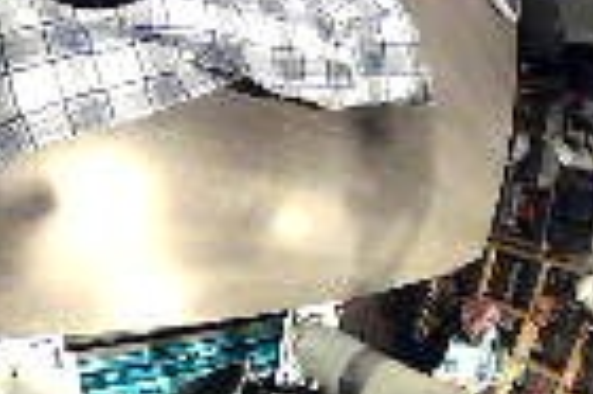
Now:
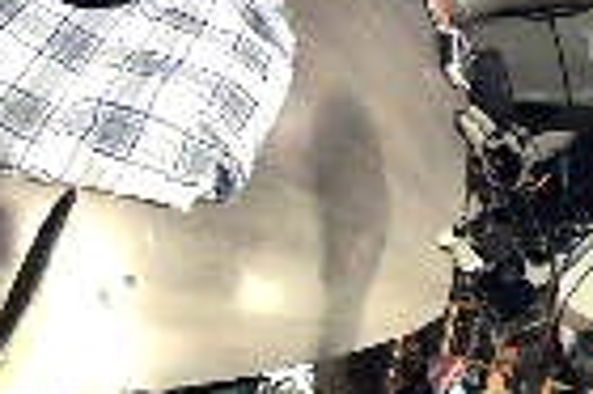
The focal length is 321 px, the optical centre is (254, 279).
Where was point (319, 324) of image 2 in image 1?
[354, 262]
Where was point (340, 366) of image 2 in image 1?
[371, 303]
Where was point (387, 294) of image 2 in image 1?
[426, 233]
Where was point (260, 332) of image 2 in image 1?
[293, 271]
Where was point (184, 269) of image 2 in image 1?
[215, 207]
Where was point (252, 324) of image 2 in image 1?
[285, 263]
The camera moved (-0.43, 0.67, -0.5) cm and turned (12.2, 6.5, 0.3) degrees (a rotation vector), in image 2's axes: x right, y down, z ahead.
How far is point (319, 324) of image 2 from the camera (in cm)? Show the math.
In image 1: (354, 262)
Lens distortion: small
Corrected for the turn = (354, 262) rotated by (-12.2, -6.5, -0.3) degrees = (316, 330)
Shift in y = 330 - 324 = 6 px, too small to triangulate
Estimated depth ~ 46.1 cm
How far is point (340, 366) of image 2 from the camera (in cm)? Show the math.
In image 1: (371, 303)
Lens distortion: small
Corrected for the turn = (371, 303) rotated by (-12.2, -6.5, -0.3) degrees = (335, 371)
Shift in x = 335 - 340 = -5 px, too small to triangulate
Estimated depth ~ 191.7 cm
